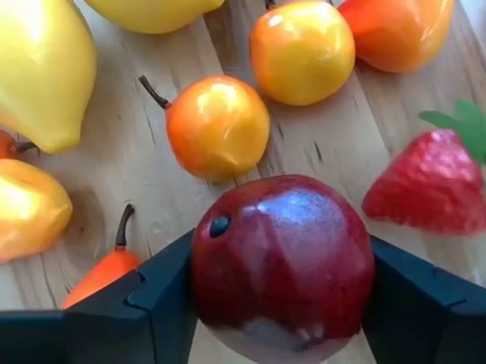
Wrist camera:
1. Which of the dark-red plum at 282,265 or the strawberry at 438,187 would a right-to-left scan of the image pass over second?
The dark-red plum.
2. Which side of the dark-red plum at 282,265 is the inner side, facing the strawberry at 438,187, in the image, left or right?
Right.
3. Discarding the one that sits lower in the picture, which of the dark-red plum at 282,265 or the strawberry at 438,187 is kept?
The strawberry.
